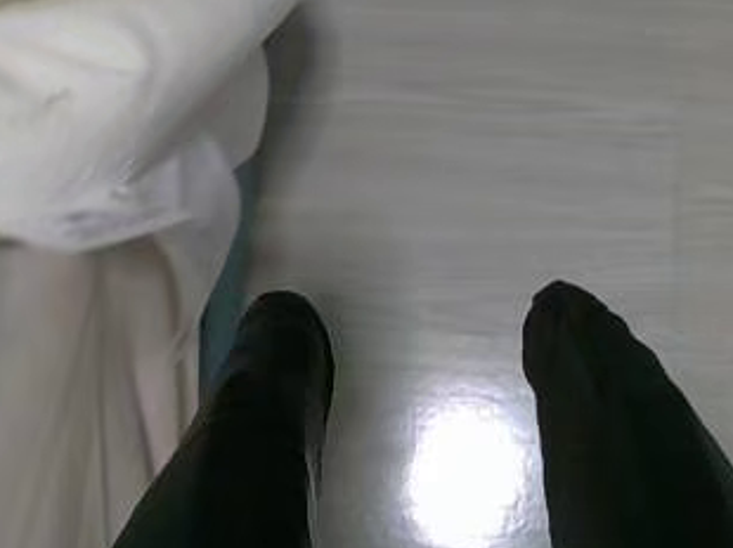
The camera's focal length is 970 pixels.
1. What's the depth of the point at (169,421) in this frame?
351 millimeters
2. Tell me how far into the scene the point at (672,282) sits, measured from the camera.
703 millimeters
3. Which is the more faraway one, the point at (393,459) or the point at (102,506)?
The point at (393,459)
